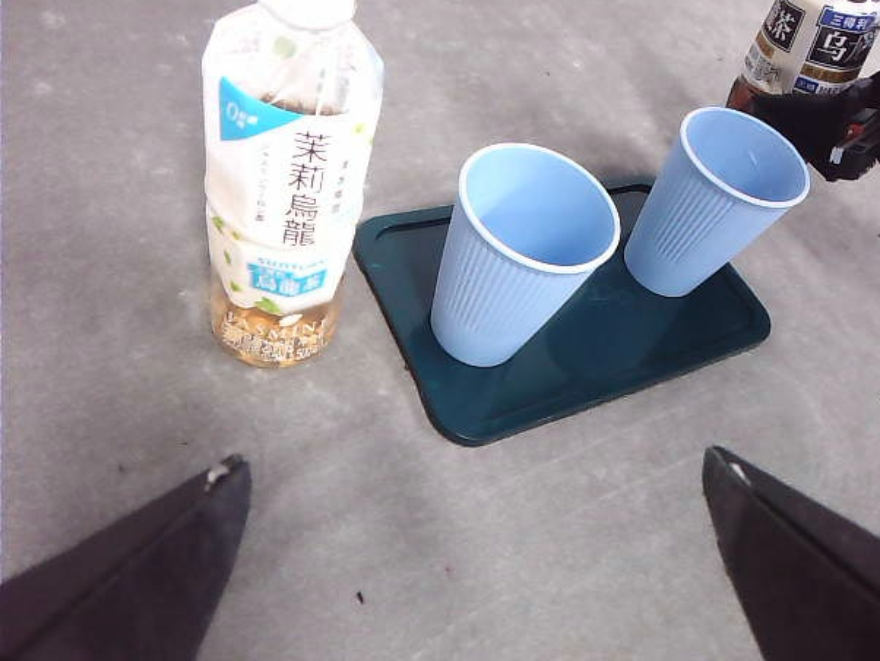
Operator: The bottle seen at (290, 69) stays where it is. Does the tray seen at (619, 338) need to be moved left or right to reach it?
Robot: Left.
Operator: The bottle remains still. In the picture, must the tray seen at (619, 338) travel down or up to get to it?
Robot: Up.
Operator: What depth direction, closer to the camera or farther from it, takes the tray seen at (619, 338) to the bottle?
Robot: Closer.
